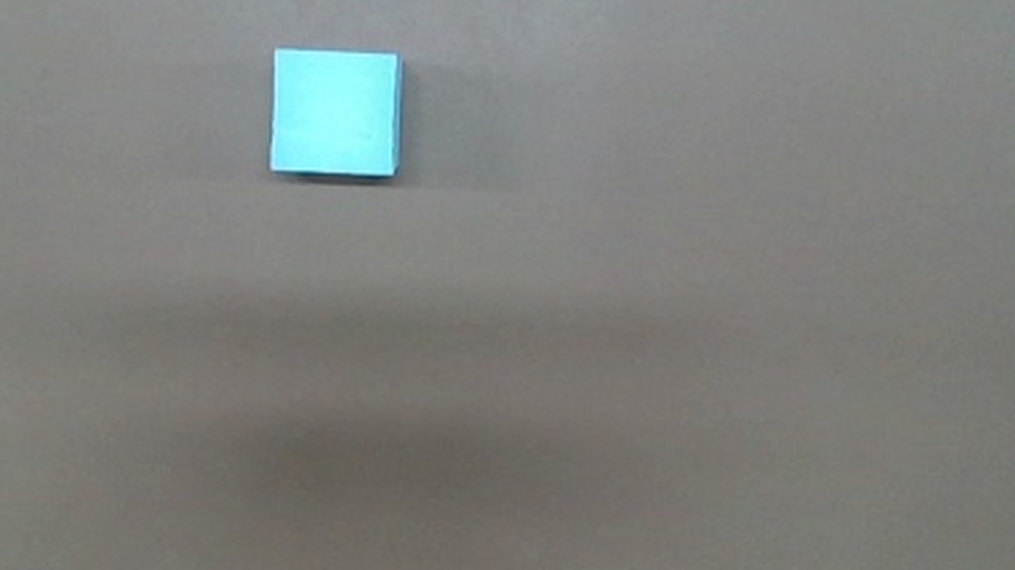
The small matte light sky-blue cube appears at a camera distance of 49.1 cm.
The physical width of the small matte light sky-blue cube comes out to 6.3 cm.
